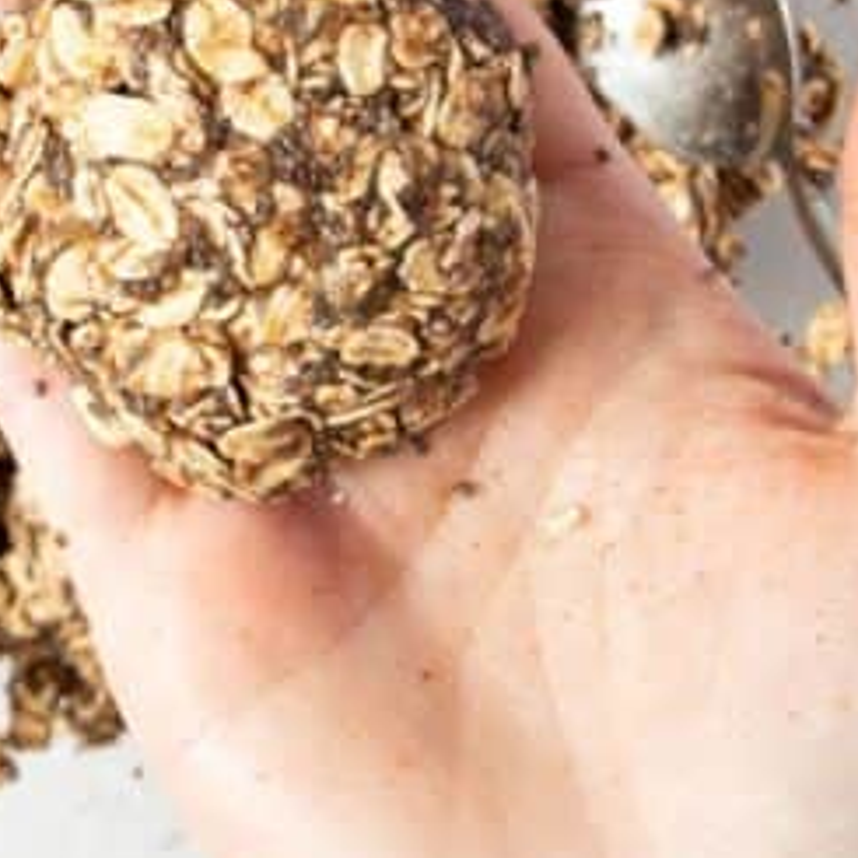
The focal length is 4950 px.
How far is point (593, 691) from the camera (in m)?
0.536
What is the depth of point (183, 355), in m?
0.528
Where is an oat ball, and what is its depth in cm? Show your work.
Position in the image: (253, 194)
Endpoints: (1, 22), (488, 358)
Size in pixels = √((488 − 1)² + (358 − 22)²) = 592 px
Real size ≈ 6.3 cm
Distance from the camera = focal length × real size / size in pixels = 4950 × 6.3 / 592 = 52.7 cm
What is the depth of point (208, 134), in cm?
52.5
